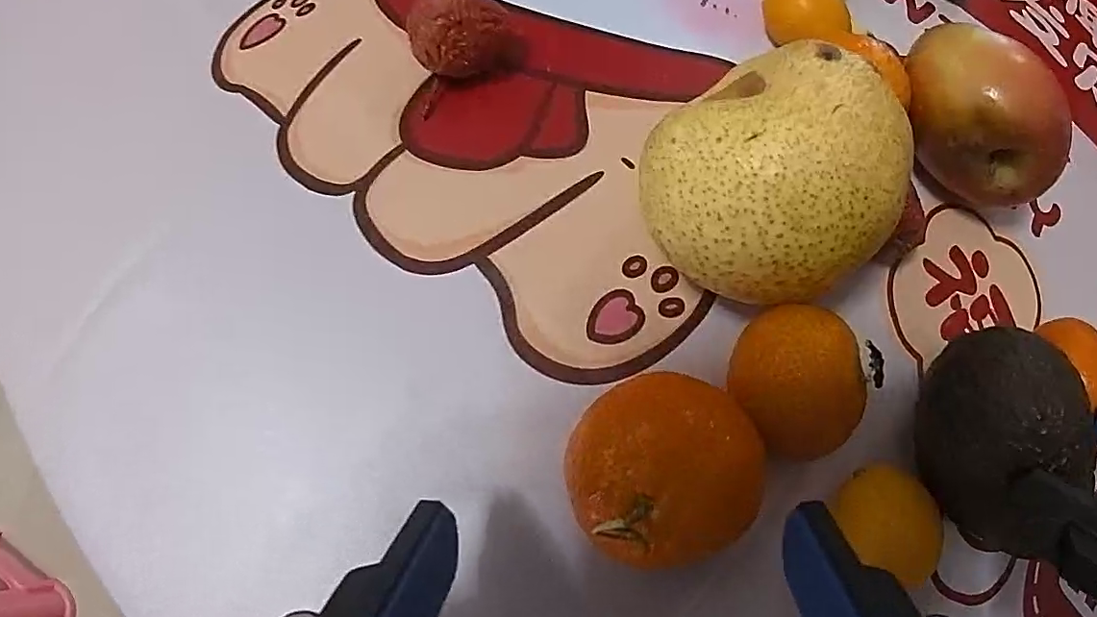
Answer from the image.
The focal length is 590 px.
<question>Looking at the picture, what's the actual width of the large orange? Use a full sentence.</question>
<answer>A grasp on the large orange requires a jaw opening of about 4.4 cm.</answer>
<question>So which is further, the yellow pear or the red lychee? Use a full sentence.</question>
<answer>Of the yellow pear and the red lychee, the camera is farther from the red lychee.</answer>
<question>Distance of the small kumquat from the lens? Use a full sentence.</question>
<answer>The distance from the camera to the small kumquat is 13.5 cm.</answer>
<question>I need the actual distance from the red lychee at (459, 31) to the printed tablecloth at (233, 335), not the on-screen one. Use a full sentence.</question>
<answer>The estimated distance from the printed tablecloth to the red lychee is 11.0 cm.</answer>
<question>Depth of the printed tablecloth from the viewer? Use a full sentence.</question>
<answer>The z-distance from the camera to the printed tablecloth is 14.3 cm.</answer>
